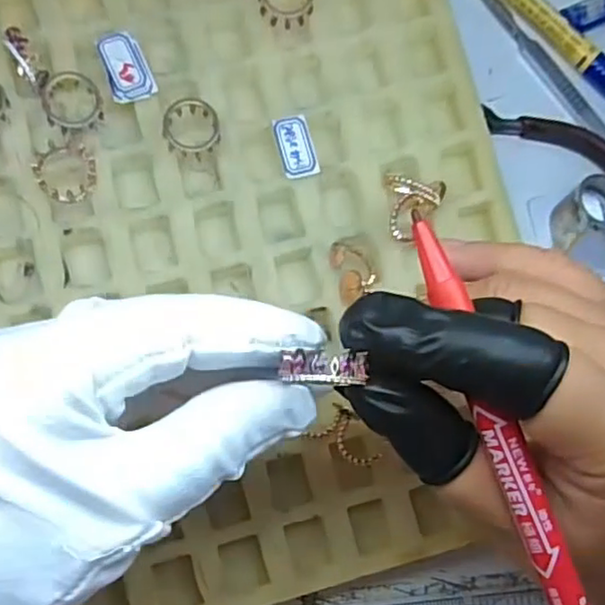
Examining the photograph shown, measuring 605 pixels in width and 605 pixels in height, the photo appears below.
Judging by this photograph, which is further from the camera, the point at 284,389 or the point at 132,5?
the point at 132,5

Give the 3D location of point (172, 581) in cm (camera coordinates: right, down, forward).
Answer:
(-5.0, 10.5, 21.5)

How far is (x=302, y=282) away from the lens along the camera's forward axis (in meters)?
0.264

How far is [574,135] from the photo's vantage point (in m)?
0.314

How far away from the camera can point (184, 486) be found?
14.5cm

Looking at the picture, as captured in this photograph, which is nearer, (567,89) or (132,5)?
(132,5)

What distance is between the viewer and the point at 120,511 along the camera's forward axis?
0.441 ft

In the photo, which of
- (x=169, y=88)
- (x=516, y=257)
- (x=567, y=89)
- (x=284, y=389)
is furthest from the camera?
(x=567, y=89)

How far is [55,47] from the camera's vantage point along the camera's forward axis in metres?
0.273

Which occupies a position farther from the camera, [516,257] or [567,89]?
[567,89]

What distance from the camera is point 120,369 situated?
0.463 feet

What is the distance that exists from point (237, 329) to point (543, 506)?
0.088m

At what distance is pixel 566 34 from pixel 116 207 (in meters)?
0.222

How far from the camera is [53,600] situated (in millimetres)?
127

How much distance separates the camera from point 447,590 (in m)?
0.242

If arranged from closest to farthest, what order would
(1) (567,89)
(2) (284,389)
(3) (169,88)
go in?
(2) (284,389) → (3) (169,88) → (1) (567,89)

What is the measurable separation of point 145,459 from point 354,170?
170 mm

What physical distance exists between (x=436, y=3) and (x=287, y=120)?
0.083m

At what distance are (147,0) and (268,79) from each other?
0.057 meters

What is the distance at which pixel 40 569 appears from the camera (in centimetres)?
12.6

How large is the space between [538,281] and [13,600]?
0.160 meters

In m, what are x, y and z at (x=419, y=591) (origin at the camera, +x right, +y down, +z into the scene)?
(0.049, 0.122, 0.240)

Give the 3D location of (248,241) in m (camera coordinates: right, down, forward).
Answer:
(-0.022, -0.019, 0.261)
